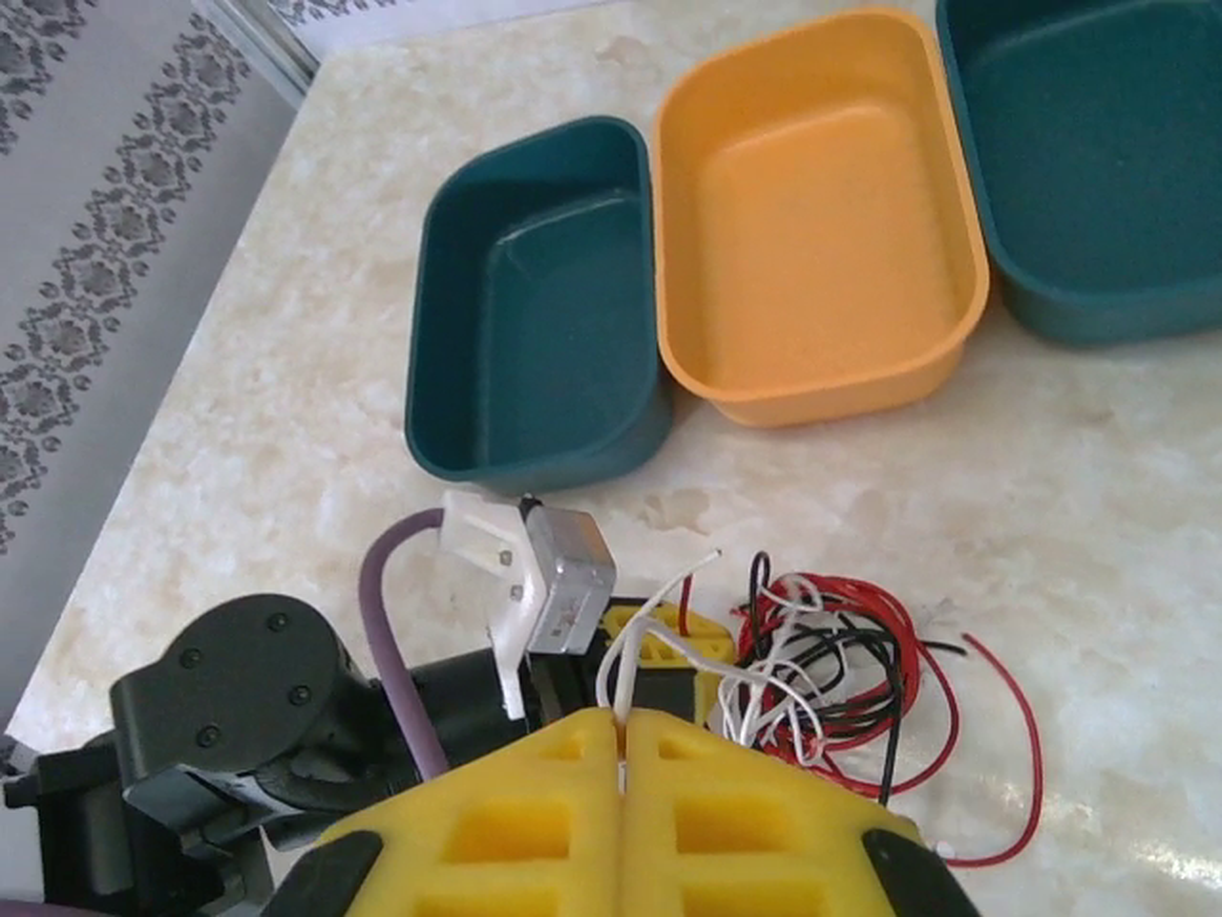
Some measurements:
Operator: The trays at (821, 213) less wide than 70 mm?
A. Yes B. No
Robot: B
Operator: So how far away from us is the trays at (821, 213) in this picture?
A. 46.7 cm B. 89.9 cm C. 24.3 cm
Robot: A
